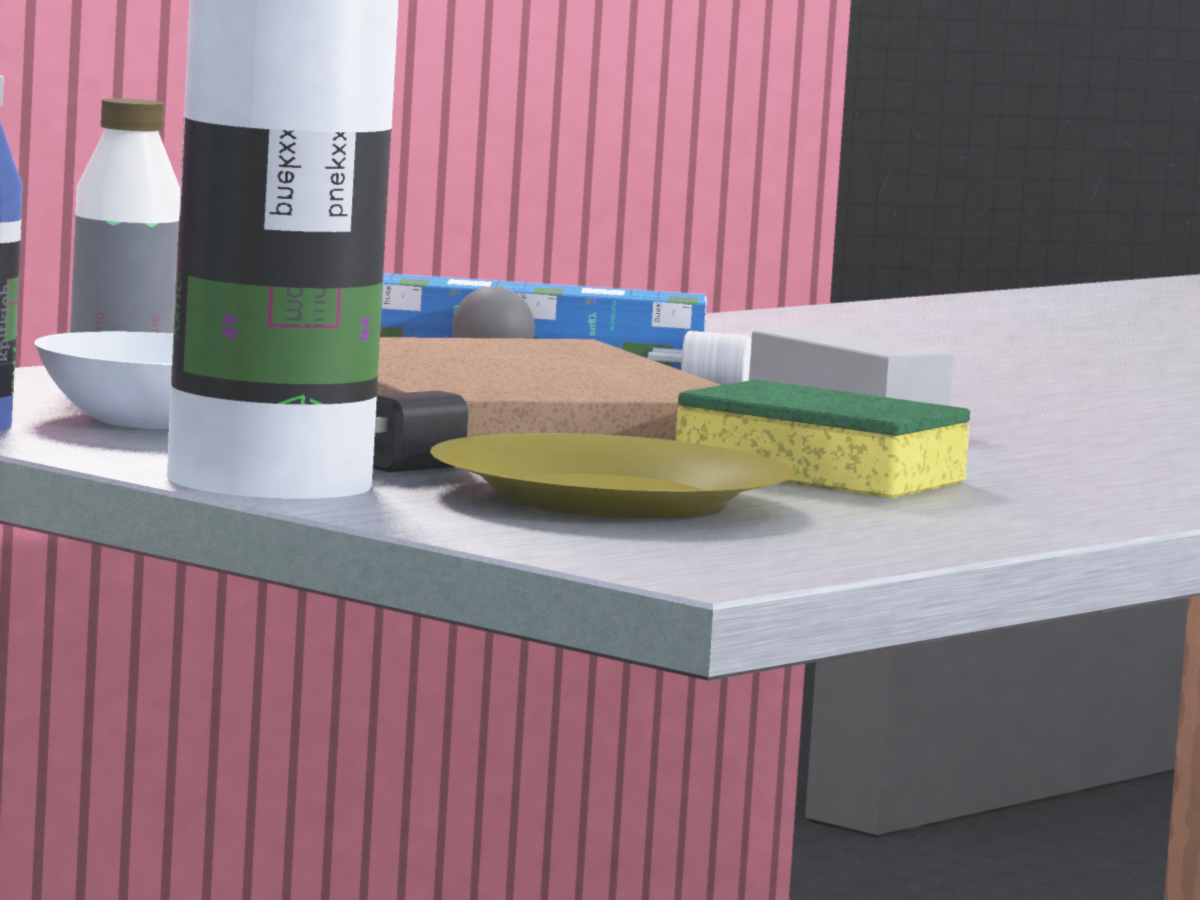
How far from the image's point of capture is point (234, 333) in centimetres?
197.8

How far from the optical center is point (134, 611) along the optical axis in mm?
2918

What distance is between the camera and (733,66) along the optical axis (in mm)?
3292

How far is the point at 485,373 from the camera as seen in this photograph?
2.266 metres

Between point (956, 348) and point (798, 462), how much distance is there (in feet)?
1.830

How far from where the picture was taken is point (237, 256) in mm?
1973

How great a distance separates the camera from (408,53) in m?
3.036

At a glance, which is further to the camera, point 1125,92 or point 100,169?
point 1125,92

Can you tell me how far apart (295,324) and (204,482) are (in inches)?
3.11

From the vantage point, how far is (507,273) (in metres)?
3.141

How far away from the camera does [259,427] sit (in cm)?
198.1

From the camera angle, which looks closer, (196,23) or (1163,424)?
(196,23)

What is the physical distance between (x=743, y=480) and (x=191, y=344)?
247 mm

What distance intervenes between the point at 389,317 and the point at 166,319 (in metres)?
0.211

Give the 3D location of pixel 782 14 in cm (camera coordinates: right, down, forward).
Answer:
(12.9, -30.7, 332.6)

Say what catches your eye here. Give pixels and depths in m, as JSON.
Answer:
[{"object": "bottle", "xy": [126, 226], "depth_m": 2.258}, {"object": "ball", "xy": [493, 315], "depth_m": 2.418}]

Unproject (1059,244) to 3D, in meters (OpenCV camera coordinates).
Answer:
(0.555, -0.248, 5.701)

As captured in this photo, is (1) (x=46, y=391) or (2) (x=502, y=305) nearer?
(1) (x=46, y=391)
